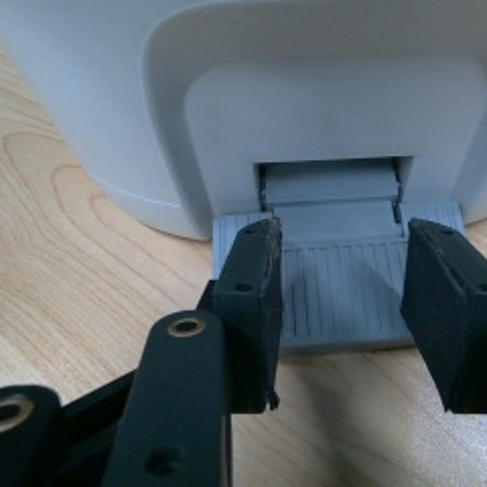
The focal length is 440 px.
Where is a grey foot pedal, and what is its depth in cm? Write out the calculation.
Pixel: (341, 234)
Endpoints: (335, 200), (343, 349)
Apparent size = √((343 − 335)² + (349 − 200)²) = 149 px
True size ≈ 3.6 cm
Depth = focal length × true size ÷ apparent size = 440 × 3.6 ÷ 149 = 10.6 cm
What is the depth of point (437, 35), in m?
0.078
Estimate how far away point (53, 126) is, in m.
0.164
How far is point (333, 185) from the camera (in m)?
0.109
